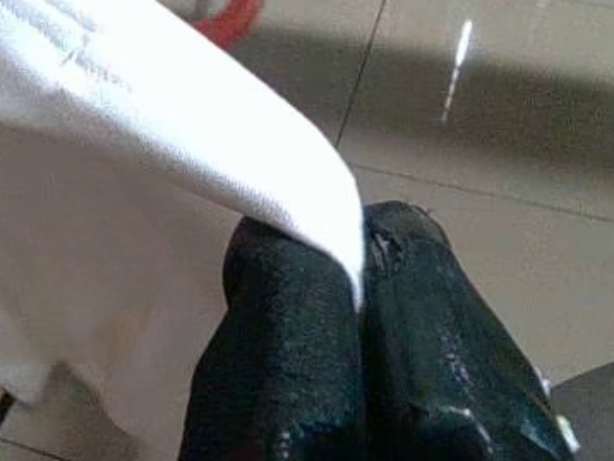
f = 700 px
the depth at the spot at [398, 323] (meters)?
0.069 m
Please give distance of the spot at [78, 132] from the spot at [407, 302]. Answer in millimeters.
49 mm
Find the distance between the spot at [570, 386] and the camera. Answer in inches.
15.6 in
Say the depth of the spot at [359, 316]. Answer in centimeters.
7.4 cm
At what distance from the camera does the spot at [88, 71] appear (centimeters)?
8.7 cm
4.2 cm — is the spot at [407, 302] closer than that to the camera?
No
